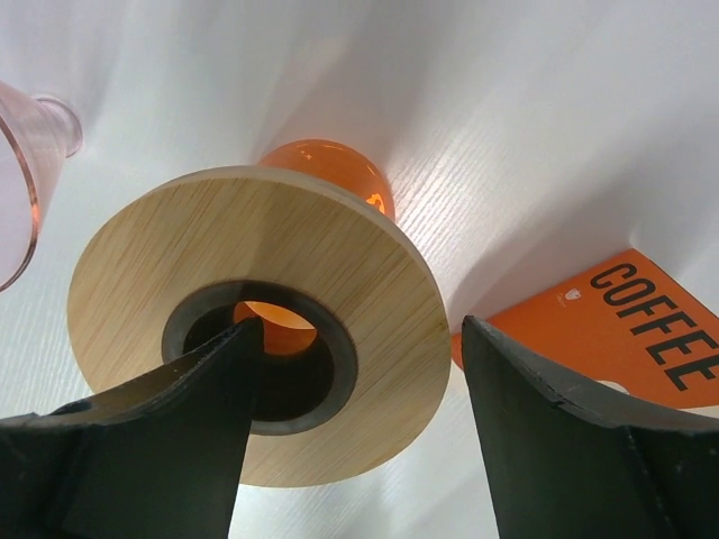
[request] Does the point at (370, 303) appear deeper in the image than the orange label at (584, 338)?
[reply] No
